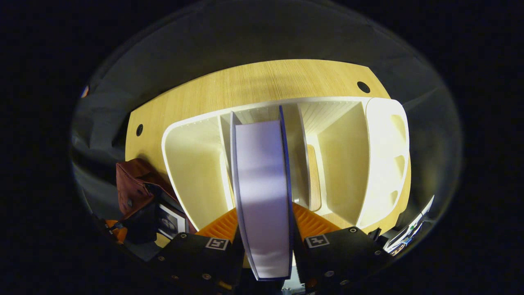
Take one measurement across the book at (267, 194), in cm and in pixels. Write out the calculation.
True size ≈ 4.1 cm
Opposite edges: (234, 197), (291, 192)
Size in the image = sqrt((291 - 234)^2 + (197 - 192)^2) = 57 px
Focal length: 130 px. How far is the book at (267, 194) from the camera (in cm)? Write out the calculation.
Distance from the camera = focal length * true size / size in the image = 130 * 4.1 / 57 = 9.4 cm
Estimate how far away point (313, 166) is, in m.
0.28
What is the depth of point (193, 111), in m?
0.33
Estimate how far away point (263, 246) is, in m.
0.08
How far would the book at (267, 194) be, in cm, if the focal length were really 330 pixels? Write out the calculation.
Distance from the camera = focal length * true size / size in the image = 330 * 4.1 / 57 = 23.7 cm
